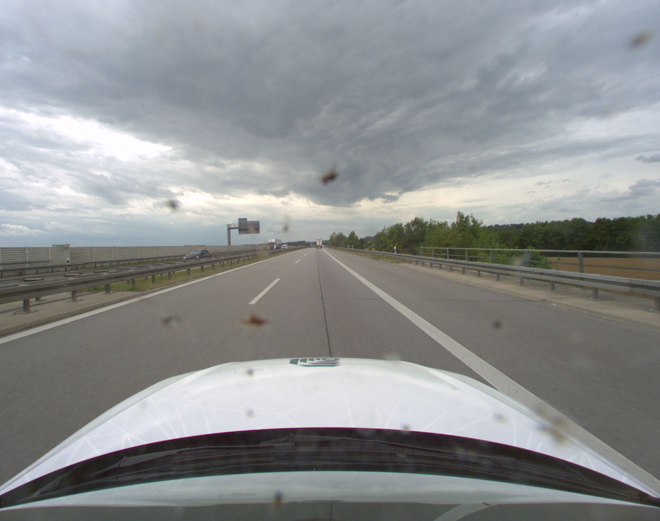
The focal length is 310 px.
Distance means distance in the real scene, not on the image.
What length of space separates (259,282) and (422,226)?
34.2m

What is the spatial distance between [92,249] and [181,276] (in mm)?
24582

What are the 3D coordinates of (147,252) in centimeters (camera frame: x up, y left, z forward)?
(107, 2529, 4069)

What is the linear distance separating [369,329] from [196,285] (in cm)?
825

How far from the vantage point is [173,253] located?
48.3 m

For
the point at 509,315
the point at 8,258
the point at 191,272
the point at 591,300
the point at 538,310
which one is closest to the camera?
the point at 509,315

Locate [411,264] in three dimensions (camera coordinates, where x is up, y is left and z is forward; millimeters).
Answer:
(-231, -5436, 21178)

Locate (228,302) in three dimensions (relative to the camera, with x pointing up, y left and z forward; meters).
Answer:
(-1.08, 2.71, 8.01)

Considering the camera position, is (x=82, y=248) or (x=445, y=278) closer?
(x=445, y=278)

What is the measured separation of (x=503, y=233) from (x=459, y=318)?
23.5 m

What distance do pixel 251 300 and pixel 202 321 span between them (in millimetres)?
2283

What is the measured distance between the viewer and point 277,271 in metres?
17.4

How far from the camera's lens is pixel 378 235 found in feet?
146

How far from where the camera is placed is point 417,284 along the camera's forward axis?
38.0 feet

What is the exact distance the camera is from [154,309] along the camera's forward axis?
277 inches

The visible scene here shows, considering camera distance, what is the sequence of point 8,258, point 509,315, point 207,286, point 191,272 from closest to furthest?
point 509,315 < point 207,286 < point 191,272 < point 8,258

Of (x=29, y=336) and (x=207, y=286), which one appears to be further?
(x=207, y=286)

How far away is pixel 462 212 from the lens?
30.5 metres

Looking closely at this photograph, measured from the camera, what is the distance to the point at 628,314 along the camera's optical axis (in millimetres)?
6439

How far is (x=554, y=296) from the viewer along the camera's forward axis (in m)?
8.45

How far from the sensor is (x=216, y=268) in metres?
19.8

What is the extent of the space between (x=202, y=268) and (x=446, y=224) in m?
22.5

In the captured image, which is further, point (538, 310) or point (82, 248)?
point (82, 248)
